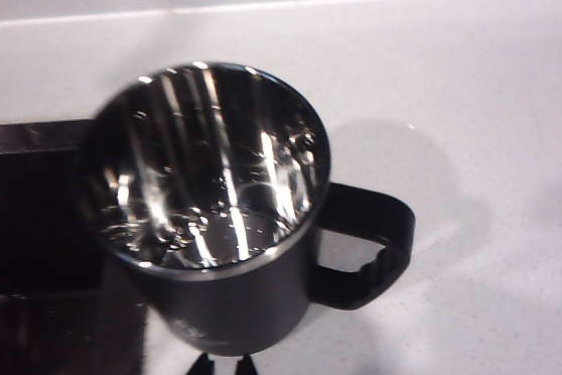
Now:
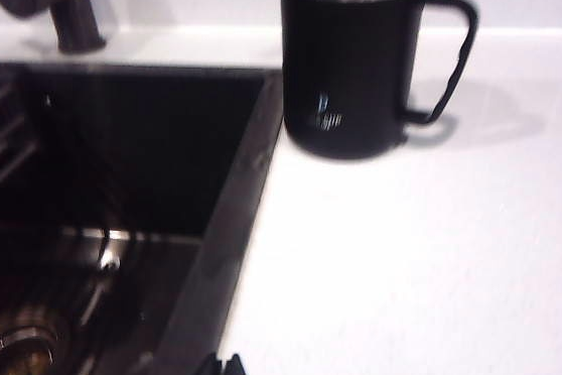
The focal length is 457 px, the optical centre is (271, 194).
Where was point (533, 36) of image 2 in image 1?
[470, 8]
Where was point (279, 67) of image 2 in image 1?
hidden
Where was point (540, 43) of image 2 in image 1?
[479, 25]
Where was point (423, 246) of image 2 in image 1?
out of view
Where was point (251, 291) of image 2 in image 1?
out of view
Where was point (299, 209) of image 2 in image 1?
out of view
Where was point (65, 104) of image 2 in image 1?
out of view
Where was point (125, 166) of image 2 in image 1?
out of view
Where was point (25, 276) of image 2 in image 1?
out of view
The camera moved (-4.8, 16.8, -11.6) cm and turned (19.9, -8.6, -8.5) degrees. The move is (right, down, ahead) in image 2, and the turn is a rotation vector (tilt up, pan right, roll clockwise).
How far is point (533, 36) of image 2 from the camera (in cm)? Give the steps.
Match in image 1: (470, 8)
Lens distortion: small
Without the rotation = (470, 8) rotated by (-19.9, 8.6, 8.5) degrees = (556, 204)
Parallax in y = 204 - 36 = 168 px
Pixels from centre = 204 - 194 = 10 px
Depth = (focal length * move down - pixels from centre * move ahead) / parallax = (457 * 16.8 - 10 * (-11.6)) / 168 = (7677.6 - (-116)) / 168 = 7793.6 / 168 = 46.4 cm
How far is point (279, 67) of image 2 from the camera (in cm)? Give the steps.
Match in image 1: hidden, so can't triangulate
Depth by eye ≈ 42.4 cm
